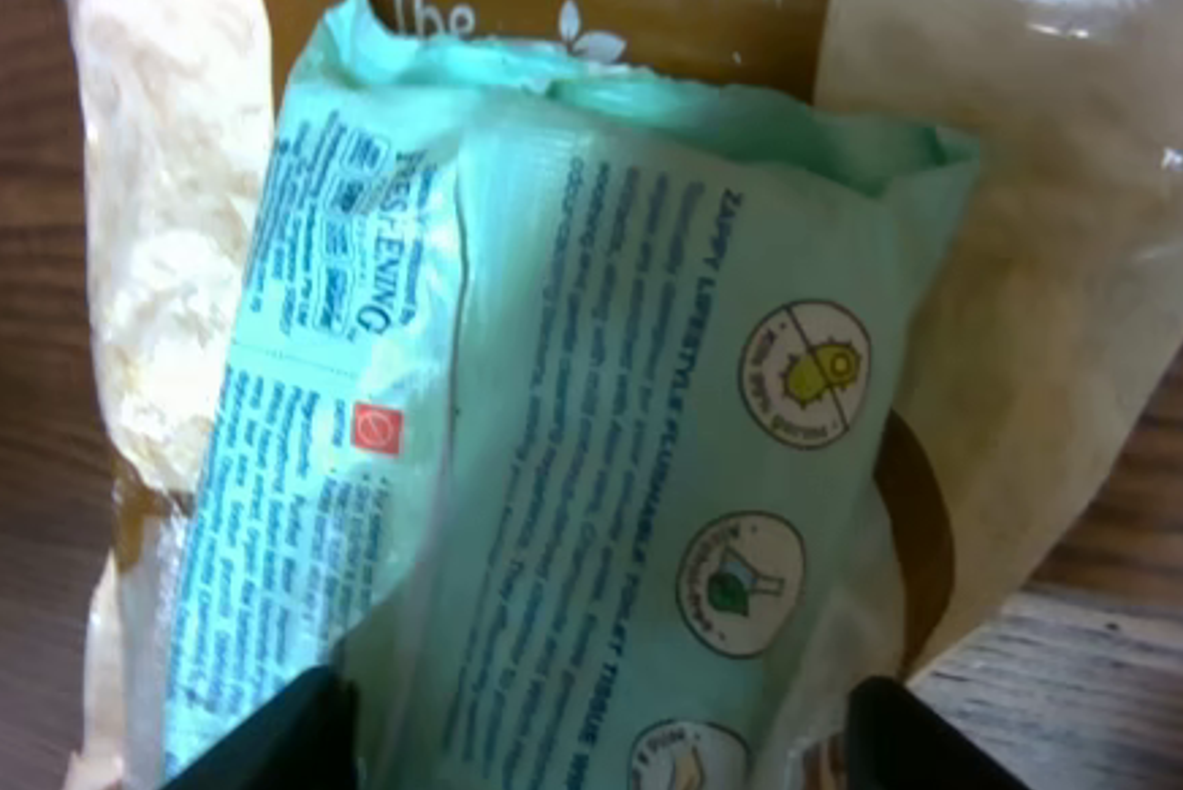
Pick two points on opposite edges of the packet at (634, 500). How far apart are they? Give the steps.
Actual size ≈ 7.4 cm
Edge pixels: (221, 404), (884, 559)
Size in pixels = √((884 − 221)² + (559 − 404)²) = 681 px
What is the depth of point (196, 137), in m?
0.116
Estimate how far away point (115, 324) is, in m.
0.122
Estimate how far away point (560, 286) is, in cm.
8.3
